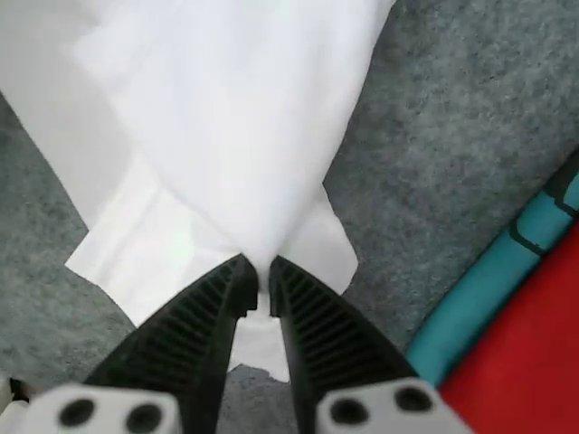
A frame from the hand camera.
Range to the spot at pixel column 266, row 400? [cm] 23.0 cm
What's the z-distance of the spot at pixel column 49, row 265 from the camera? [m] 0.191 m
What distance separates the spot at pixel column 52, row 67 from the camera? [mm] 156 mm
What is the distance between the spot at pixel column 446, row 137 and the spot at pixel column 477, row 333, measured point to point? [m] 0.087 m
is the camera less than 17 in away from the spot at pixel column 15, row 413 yes
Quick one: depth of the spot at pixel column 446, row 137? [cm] 17.0 cm
